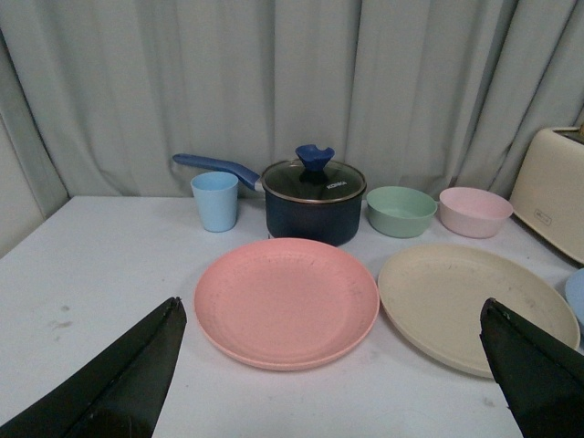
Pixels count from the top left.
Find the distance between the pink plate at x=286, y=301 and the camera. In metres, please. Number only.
0.469
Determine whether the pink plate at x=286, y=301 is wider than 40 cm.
No
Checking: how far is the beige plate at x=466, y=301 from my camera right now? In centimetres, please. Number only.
47.0
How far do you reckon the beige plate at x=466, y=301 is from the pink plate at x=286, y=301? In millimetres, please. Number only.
234
